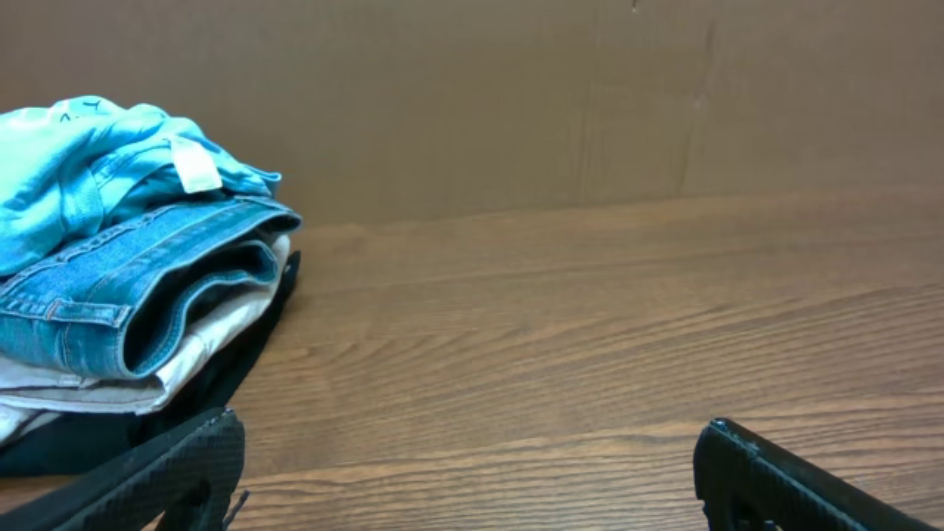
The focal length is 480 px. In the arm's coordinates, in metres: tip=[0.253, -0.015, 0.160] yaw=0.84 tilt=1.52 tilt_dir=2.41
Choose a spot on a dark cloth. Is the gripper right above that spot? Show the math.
Dark cloth: pixel (70, 444)
Going straight down, the gripper lands: below the image
Gap right in the image ≈ -0.242 m
Gap up in the image ≈ 0.127 m
Image right, in the arm's axes = (cos(yaw), sin(yaw)) = (cos(0.84), sin(0.84)) = (0.667, 0.745)
Image up, in the arm's axes = (-sin(yaw), cos(yaw)) = (-0.745, 0.667)
Move = gap right × image right + gap up × image up = -0.242 × (0.667, 0.745) + 0.127 × (-0.745, 0.667) = (-0.256, -0.096) m
New position = tip + move = (0.253, -0.015) + (-0.256, -0.096) = (-0.003, -0.111) m
Length of the move = √((-0.256)² + (-0.096)²) = 0.273 m
Lined up (within 0.02 m)? 0.273 ≥ 0.02, so no
